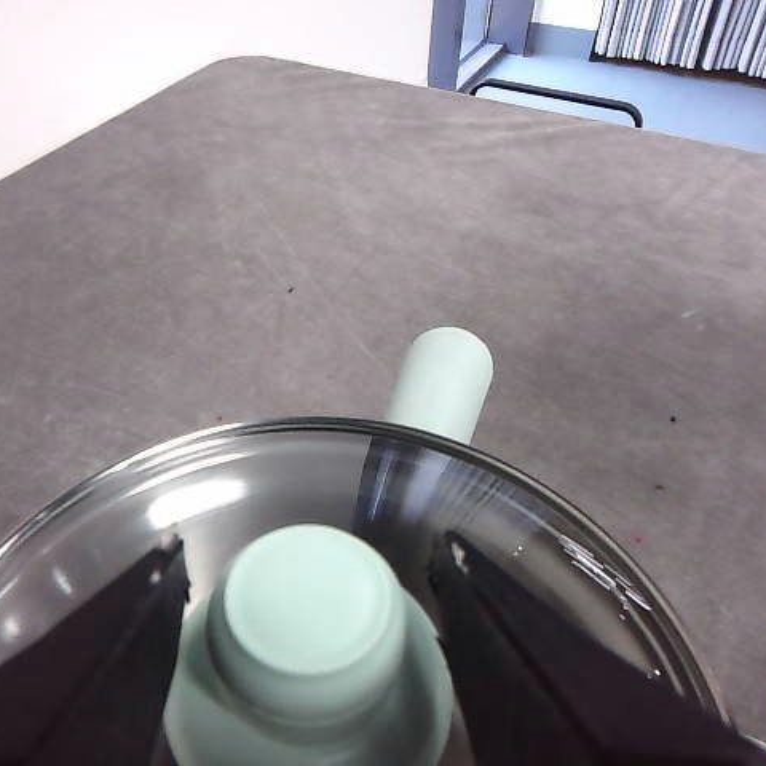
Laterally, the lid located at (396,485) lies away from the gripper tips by 2.1 centimeters to the right.
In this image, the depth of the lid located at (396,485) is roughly 18.8 centimeters.
